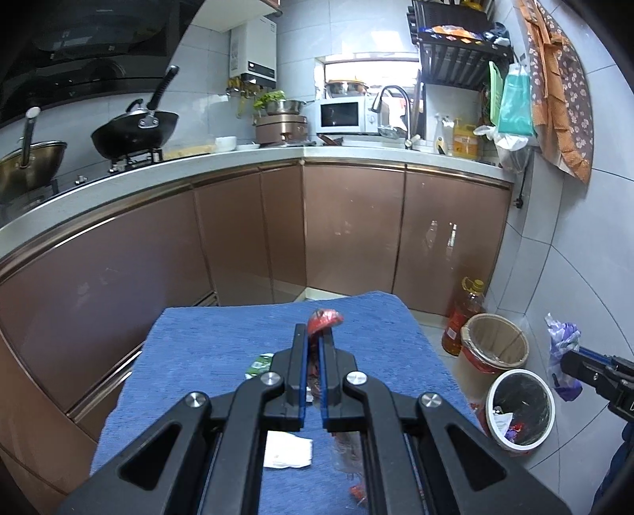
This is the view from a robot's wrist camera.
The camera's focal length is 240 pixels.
The point at (425, 136) is how far from the camera, in inches? Roughly is fine. Just the number.
Answer: 45
Distance between the point at (428, 105) and the point at (440, 151) please
In inches, please. Roughly is fine. Just the number.
Answer: 20
Does the point at (287, 79) fall at a range of less than 100 inches from the camera?
Answer: yes
